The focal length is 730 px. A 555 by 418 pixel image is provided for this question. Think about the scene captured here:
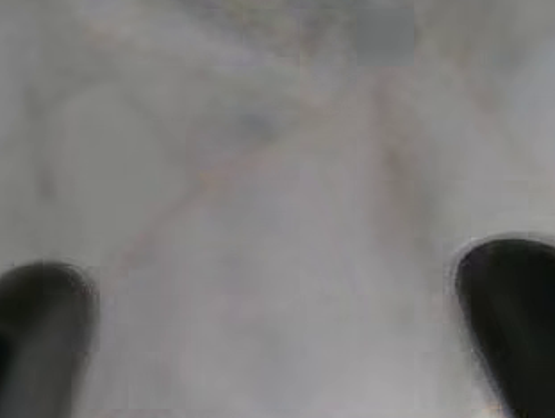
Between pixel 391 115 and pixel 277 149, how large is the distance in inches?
4.28

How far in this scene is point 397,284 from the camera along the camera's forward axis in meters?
0.657

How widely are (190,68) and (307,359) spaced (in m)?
0.301

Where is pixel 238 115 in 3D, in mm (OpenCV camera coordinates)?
(-39, -88, 695)

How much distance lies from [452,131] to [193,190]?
243 millimetres

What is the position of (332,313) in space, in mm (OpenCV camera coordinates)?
(48, 94, 651)

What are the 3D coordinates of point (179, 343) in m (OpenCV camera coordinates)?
(-0.090, 0.123, 0.646)

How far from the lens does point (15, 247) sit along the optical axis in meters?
0.692

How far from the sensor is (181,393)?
2.083ft

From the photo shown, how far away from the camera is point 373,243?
2.183ft

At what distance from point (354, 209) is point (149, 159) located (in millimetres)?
200

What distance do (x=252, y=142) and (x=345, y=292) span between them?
6.49 inches

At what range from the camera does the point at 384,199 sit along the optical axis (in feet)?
2.212

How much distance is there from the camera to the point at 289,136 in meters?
0.688

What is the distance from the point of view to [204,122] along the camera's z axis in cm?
69.6

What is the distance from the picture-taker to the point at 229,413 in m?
0.631

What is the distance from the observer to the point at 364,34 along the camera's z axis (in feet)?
2.315
